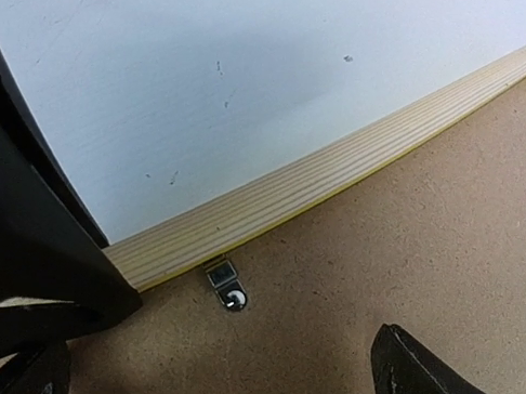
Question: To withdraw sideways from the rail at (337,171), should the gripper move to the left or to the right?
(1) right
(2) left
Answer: (2) left

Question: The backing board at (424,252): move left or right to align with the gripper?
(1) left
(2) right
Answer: (1) left

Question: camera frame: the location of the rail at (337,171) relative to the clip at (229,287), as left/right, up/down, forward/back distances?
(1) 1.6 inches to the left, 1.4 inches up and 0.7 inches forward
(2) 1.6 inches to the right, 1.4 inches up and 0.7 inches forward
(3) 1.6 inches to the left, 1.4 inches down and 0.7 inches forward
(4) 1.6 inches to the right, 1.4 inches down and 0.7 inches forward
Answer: (2) 1.6 inches to the right, 1.4 inches up and 0.7 inches forward

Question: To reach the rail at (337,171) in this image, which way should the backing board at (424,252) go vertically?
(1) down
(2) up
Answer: (2) up

